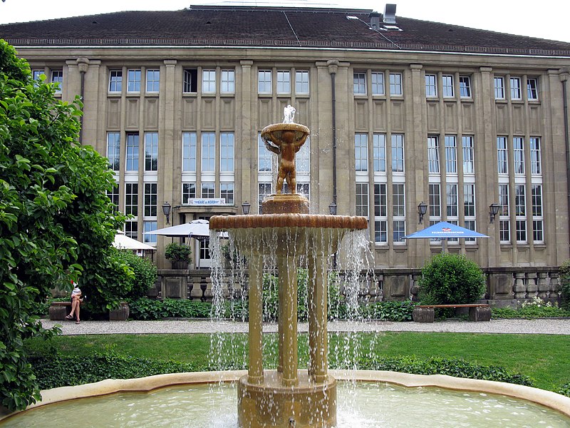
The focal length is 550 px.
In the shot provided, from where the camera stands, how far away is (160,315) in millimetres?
17391

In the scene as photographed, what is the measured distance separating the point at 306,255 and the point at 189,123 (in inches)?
887

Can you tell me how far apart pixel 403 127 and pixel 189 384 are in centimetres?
2293

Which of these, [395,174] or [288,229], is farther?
[395,174]

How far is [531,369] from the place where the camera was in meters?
10.5

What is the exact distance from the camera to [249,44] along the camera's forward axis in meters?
28.0

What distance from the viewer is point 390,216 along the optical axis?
28.3 metres

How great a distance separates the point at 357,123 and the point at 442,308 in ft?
43.6

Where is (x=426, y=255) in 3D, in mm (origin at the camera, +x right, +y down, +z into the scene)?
(7116, 2061, 27875)

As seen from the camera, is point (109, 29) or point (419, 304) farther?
point (109, 29)

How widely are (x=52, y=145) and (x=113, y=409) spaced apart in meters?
4.68

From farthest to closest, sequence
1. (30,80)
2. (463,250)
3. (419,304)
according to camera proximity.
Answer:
(463,250)
(419,304)
(30,80)

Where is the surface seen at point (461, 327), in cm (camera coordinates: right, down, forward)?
(503, 324, 1581)

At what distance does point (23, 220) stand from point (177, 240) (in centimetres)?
1985

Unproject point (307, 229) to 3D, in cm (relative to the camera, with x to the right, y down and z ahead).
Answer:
(25, 17, 626)

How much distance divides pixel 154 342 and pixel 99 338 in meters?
1.54

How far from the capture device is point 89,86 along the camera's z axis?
2762cm

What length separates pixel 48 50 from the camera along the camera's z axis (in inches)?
1087

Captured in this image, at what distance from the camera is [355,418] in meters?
7.04

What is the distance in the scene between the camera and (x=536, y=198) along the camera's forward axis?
29766mm

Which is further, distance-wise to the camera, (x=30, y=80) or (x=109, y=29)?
(x=109, y=29)

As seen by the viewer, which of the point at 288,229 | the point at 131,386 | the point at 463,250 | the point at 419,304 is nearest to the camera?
the point at 288,229

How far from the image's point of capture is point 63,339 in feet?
43.9
